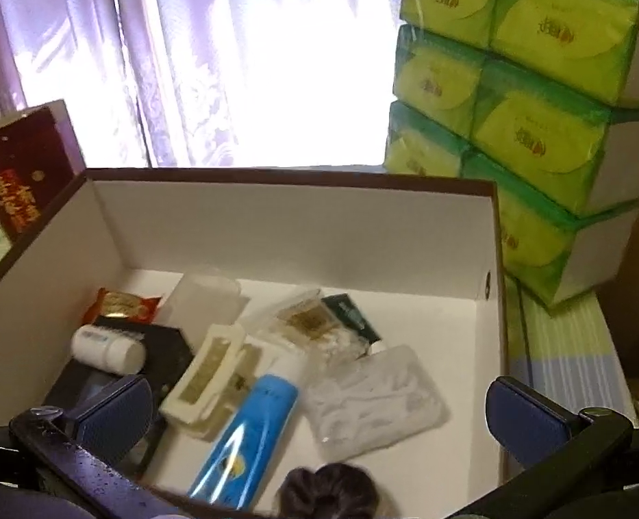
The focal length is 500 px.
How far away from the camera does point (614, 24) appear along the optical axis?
0.257 metres

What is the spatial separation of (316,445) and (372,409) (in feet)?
0.147

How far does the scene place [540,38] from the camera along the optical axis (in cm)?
31.6

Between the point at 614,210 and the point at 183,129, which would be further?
the point at 183,129

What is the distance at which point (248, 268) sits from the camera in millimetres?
431

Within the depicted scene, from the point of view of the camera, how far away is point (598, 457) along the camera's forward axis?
0.070 m

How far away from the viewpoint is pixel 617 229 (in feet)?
1.154

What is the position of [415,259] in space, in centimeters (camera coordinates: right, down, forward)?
(7.2, 0.0, 38.3)

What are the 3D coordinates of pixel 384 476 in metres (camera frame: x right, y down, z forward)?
(0.040, 0.135, 0.296)

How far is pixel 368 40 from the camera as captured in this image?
1.187m

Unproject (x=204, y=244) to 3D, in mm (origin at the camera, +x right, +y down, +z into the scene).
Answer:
(-97, -12, 423)

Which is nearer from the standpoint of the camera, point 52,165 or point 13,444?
point 13,444

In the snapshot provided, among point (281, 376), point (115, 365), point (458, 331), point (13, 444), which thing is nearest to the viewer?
point (13, 444)

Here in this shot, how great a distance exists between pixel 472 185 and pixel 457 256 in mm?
63

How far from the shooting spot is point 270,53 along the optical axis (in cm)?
124.7

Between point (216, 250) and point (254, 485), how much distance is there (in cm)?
20.2

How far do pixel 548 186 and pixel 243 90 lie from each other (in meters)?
1.120

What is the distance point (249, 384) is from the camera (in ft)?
1.142

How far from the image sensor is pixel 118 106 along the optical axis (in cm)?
132.6

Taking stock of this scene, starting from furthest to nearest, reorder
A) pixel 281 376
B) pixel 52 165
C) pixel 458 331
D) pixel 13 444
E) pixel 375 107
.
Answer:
pixel 375 107 > pixel 52 165 > pixel 458 331 > pixel 281 376 > pixel 13 444

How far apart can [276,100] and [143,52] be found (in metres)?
0.386

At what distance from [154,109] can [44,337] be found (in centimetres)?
109.5
